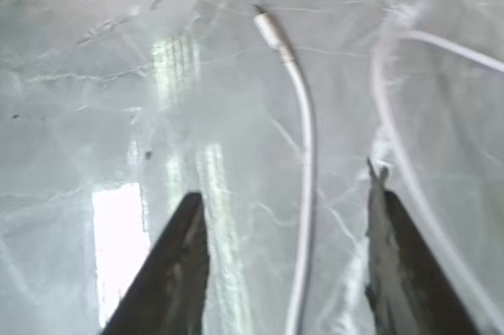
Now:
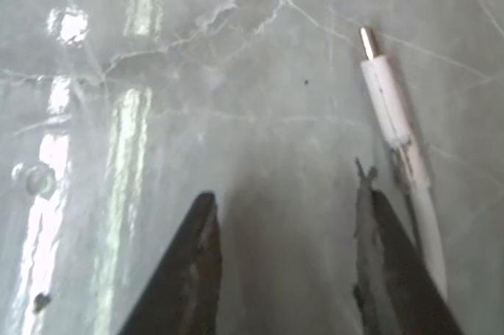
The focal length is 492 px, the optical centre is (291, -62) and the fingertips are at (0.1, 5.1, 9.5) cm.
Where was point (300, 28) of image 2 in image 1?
[230, 16]
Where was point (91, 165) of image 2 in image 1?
[155, 99]
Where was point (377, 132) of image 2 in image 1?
[267, 46]
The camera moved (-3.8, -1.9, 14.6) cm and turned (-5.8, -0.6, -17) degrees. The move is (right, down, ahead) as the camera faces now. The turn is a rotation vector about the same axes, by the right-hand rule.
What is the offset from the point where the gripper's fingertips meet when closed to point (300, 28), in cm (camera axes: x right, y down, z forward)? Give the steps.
Same point in image 1: (230, 16)
Lens distortion: small, but non-square pixels can throw off triangulation
Estimated depth ≈ 11.8 cm
Right of the camera ≈ 0.2 cm
Down from the camera ≈ 2.0 cm
From the fingertips = (right, down, depth) − fingertips = (0.2, 2.0, 11.8) − (0.1, 5.1, 9.5) = (0.1, -3.1, 2.3) cm
Would the fingertips close on that exact spot? no
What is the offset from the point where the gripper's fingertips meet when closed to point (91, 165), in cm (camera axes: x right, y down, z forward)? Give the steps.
Same point in image 1: (155, 99)
Lens distortion: small
With the camera's turn undone = (155, 99) rotated by (5.8, 0.6, 17) degrees = (131, 1)
Shift in y = 1 − 165 = -164 px
Pixels from centre = 1 − (-62) = 63 px
Depth = (focal length × move down − pixels from centre × move ahead) ÷ shift = (492 × (-1.9) − 63 × 14.6) ÷ (-164) = (-934.8 − 919.8) ÷ (-164) = -1854.6 ÷ (-164) = 11.3 cm
Right of the camera ≈ -4.6 cm
Down from the camera ≈ 4.9 cm
From the fingertips = (right, down, depth) − fingertips = (-4.6, 4.9, 11.3) − (0.1, 5.1, 9.5) = (-4.7, -0.2, 1.8) cm
Would the fingertips close on that exact spot? no
